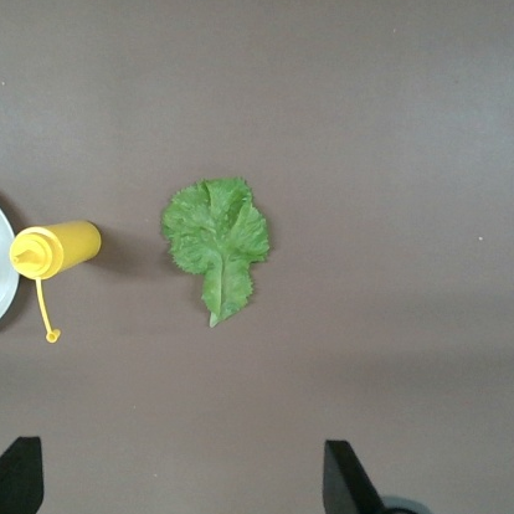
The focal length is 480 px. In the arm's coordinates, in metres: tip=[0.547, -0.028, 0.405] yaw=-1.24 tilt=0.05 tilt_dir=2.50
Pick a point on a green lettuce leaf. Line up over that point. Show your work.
Green lettuce leaf: pixel (216, 237)
Where the gripper would land: (220, 280)
Gap right in the image: about -0.004 m
Gap up in the image: about 0.048 m
Image right, in the arm's axes = (cos(yaw), sin(yaw)) = (cos(-1.24), sin(-1.24)) = (0.325, -0.946)
Image up, in the arm's axes = (-sin(yaw), cos(yaw)) = (0.946, 0.325)
Move = gap right * image right + gap up * image up = -0.004 * (0.325, -0.946) + 0.048 * (0.946, 0.325) = (0.044, 0.019) m
Goal = tip + move = (0.547, -0.028) + (0.044, 0.019) = (0.591, -0.009) m
Length of the move = sqrt(0.044^2 + 0.019^2) = 0.048 m
Lined up before the move (within 0.02 m)? 0.048 >= 0.02, so no
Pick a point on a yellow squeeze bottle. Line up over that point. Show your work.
Yellow squeeze bottle: pixel (57, 248)
Where the gripper would land: (220, 280)
Gap right in the image: about -0.141 m
Gap up in the image: about 0.047 m
Image right, in the arm's axes = (cos(yaw), sin(yaw)) = (cos(-1.24), sin(-1.24)) = (0.325, -0.946)
Image up, in the arm's axes = (-sin(yaw), cos(yaw)) = (0.946, 0.325)
Move = gap right * image right + gap up * image up = -0.141 * (0.325, -0.946) + 0.047 * (0.946, 0.325) = (-0.001, 0.149) m
Goal = tip + move = (0.547, -0.028) + (-0.001, 0.149) = (0.546, 0.121) m
Length of the move = sqrt((-0.001)^2 + 0.149^2) = 0.149 m
Lined up before the move (within 0.02 m)? 0.149 >= 0.02, so no
